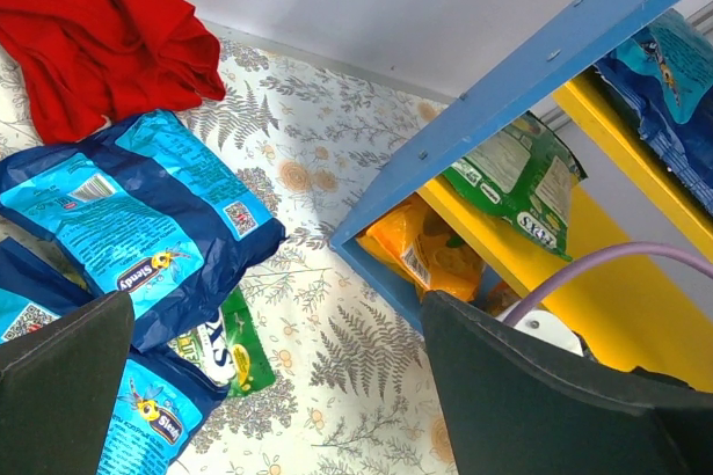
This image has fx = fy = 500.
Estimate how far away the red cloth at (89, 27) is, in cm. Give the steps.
Actual size ≈ 16.0 cm
Edges: (7, 51), (185, 1)
Size in the image = √((185 - 7)² + (51 - 1)²) = 185 px
Depth = focal length · actual size / size in the image = 500 · 16.0 / 185 = 43.2 cm
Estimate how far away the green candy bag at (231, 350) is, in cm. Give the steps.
Actual size ≈ 6.9 cm
Edges: (208, 322), (262, 387)
Size in the image = √((262 - 208)² + (387 - 322)²) = 85 px
Depth = focal length · actual size / size in the image = 500 · 6.9 / 85 = 40.6 cm
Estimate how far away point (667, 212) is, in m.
0.335
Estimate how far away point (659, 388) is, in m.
0.075
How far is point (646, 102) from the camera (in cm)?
31.9
